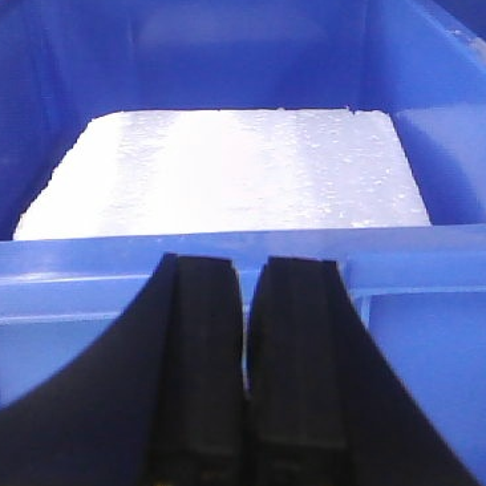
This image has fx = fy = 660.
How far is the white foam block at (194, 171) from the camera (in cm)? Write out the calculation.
Real size ≈ 25.0 cm
Edge pixels: (51, 176), (408, 164)
Size in the image = √((408 - 51)² + (176 - 164)²) = 357 px
Depth = focal length · real size / size in the image = 660 · 25.0 / 357 = 46.2 cm
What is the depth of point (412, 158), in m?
0.452
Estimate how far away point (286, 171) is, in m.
0.434
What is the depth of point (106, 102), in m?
0.656
